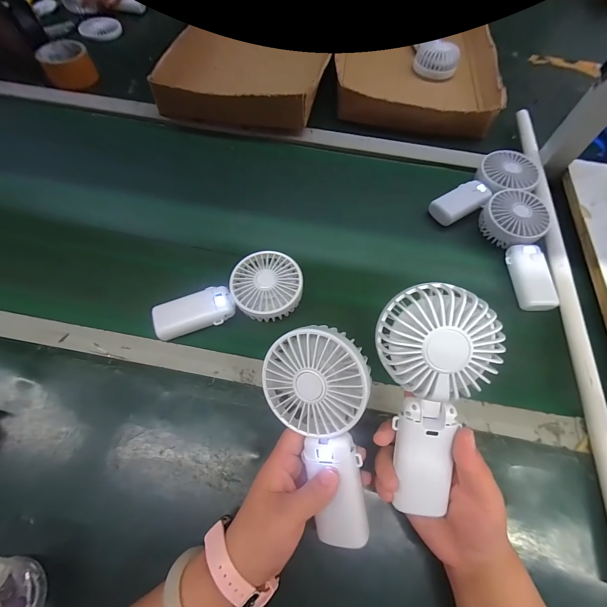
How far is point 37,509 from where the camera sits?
0.956 ft

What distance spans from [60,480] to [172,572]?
15.5cm

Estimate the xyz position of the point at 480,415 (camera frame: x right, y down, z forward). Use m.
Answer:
(0.200, 0.127, 0.349)

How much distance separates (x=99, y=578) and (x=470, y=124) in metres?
0.777

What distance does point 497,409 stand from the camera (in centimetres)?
35.4

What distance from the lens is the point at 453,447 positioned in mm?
236

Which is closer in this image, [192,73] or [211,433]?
[211,433]

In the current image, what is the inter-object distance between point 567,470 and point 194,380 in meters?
0.408

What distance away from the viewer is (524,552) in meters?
0.289

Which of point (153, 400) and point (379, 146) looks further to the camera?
point (379, 146)

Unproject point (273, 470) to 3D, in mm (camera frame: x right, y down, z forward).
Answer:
(-25, 137, 254)

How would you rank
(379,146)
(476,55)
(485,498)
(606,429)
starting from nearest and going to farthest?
(485,498) → (606,429) → (379,146) → (476,55)

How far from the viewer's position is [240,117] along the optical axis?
0.528 m

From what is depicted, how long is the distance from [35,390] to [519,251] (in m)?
0.617

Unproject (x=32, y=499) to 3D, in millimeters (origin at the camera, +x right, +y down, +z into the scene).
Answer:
(-258, 187, 293)

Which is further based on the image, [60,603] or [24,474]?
[24,474]

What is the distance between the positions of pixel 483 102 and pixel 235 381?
0.690 metres

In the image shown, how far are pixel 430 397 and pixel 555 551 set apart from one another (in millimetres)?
227

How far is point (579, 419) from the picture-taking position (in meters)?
0.346

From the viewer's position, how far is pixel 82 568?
27.7 cm

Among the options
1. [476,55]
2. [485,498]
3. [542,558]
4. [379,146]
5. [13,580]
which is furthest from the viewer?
[476,55]

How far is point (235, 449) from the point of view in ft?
1.048

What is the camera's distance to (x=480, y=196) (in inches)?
18.41
